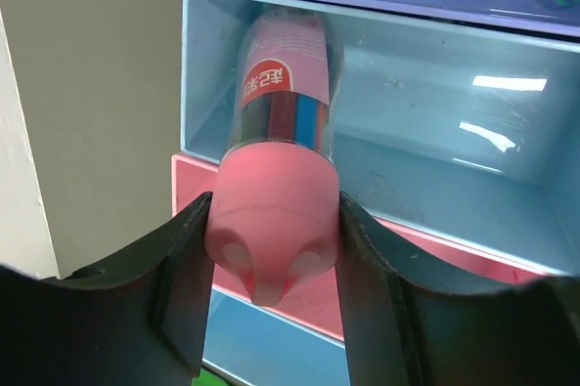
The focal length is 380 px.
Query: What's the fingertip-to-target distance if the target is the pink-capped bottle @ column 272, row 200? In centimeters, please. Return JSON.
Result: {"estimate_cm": 3.9}
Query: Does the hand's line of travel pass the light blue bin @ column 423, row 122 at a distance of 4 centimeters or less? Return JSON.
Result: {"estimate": false}
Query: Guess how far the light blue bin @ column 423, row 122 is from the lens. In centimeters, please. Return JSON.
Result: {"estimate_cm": 19.6}
